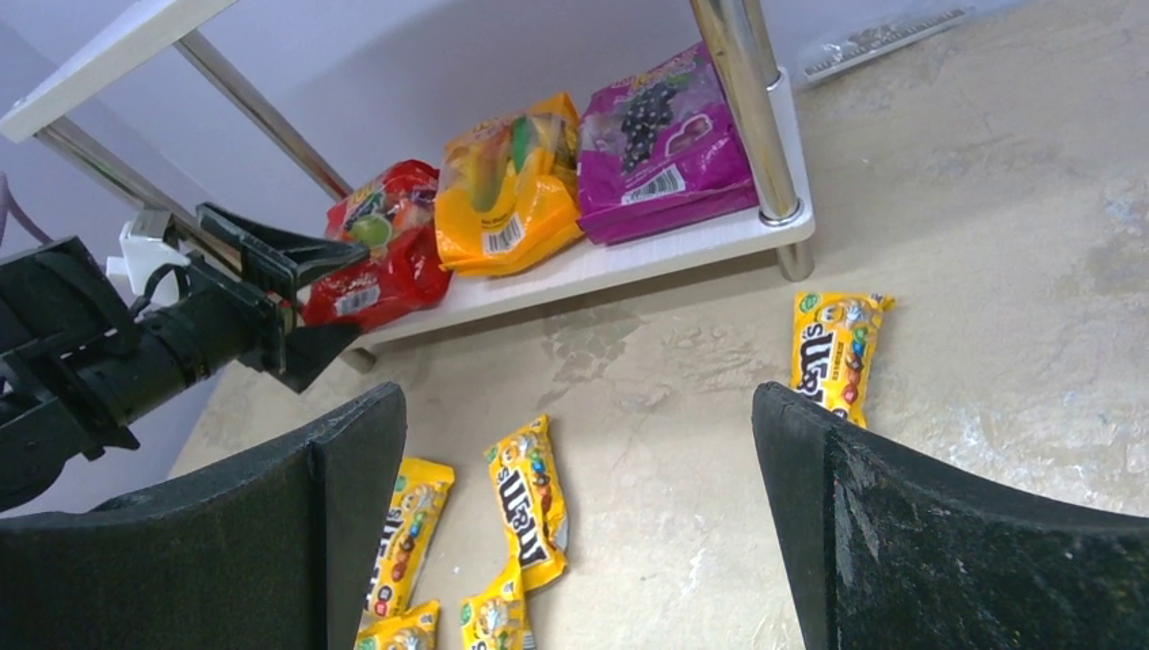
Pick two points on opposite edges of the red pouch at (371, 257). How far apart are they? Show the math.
Real size ~ 13.9 cm
Edges: (362, 188), (380, 325)
Apparent size = sqrt((380 - 362)**2 + (325 - 188)**2) = 138 px
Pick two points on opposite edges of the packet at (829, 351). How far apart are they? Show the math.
Real size ~ 4.8 cm
Edges: (795, 343), (871, 361)
Apparent size = sqrt((871 - 795)**2 + (361 - 343)**2) = 78 px
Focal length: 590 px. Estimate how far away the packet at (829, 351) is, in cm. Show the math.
Depth = focal length * real size / apparent size = 590 * 4.8 / 78 = 36.3 cm
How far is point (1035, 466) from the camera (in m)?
0.313
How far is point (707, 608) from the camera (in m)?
0.349
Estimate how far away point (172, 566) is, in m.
0.065
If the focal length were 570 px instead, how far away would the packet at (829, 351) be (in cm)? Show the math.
Depth = focal length * real size / apparent size = 570 * 4.8 / 78 = 35.1 cm
